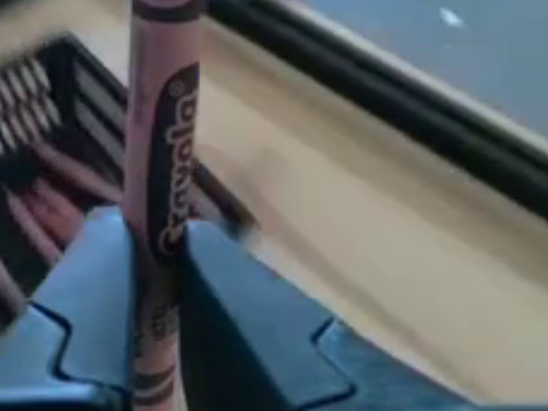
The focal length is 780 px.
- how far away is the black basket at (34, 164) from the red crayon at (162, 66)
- roughly 322 millimeters
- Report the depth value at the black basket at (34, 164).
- roughly 389 millimeters
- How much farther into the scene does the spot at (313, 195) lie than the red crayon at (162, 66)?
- roughly 311 millimeters
